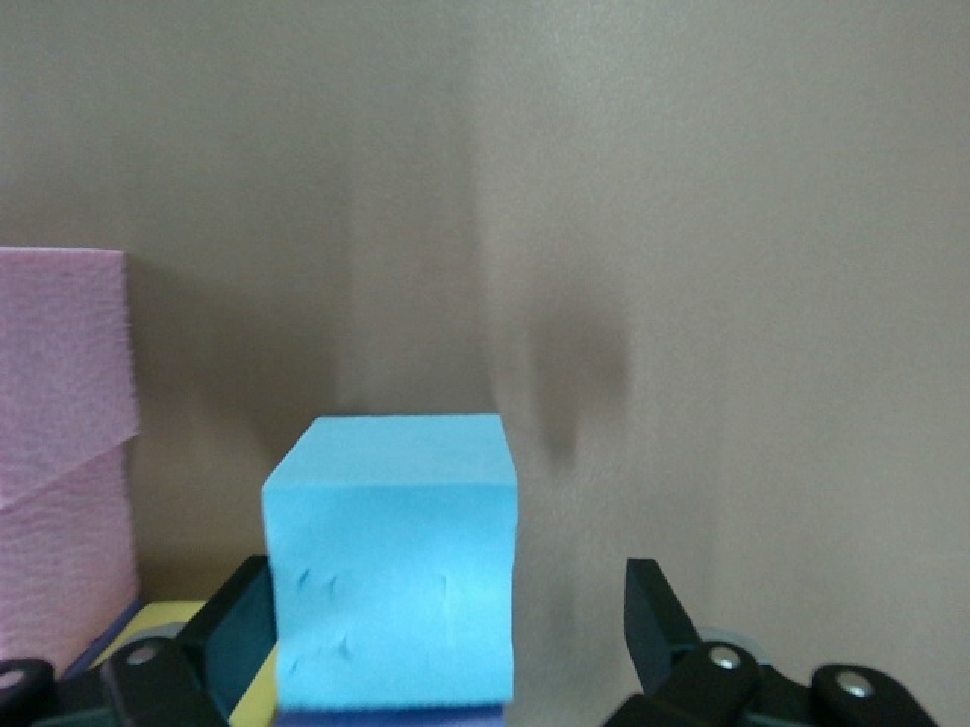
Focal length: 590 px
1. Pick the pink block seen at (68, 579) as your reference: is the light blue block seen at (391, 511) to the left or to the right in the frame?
right
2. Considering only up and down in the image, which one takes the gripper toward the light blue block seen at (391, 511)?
up
